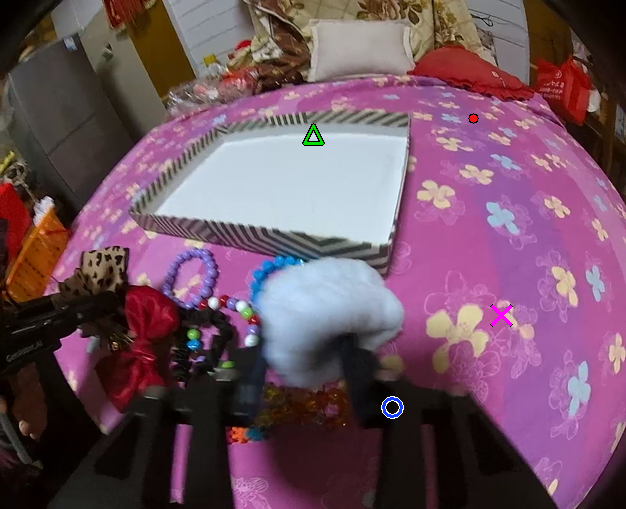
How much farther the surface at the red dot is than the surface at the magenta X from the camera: 16.0 centimeters.
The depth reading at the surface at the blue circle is 6.0 centimeters.
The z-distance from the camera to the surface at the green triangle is 31.1 centimeters.
